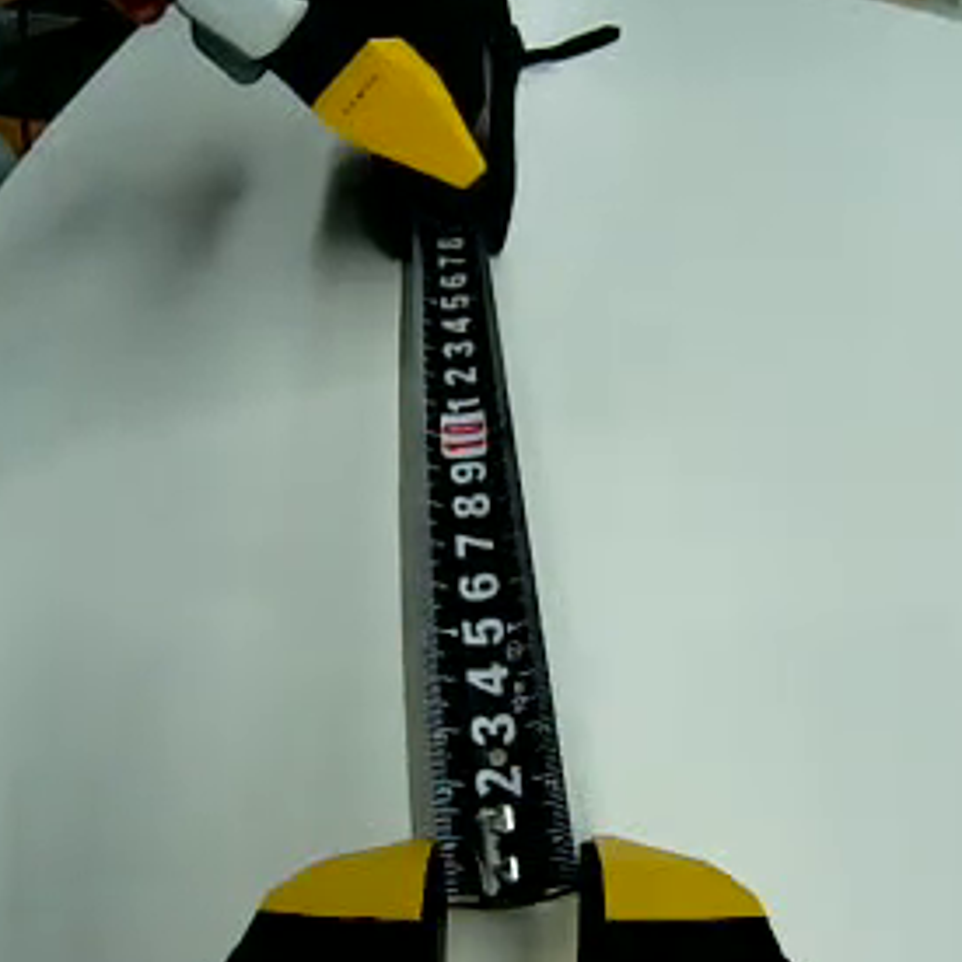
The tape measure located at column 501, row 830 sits 0.111 meters from the camera.
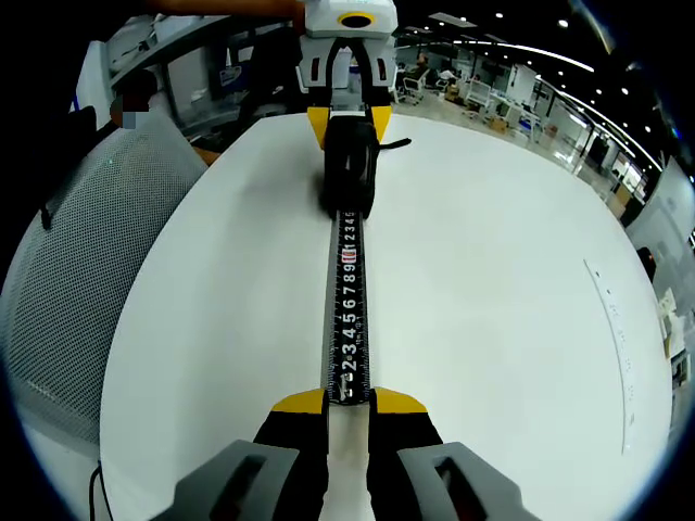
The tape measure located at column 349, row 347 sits 0.129 meters from the camera.
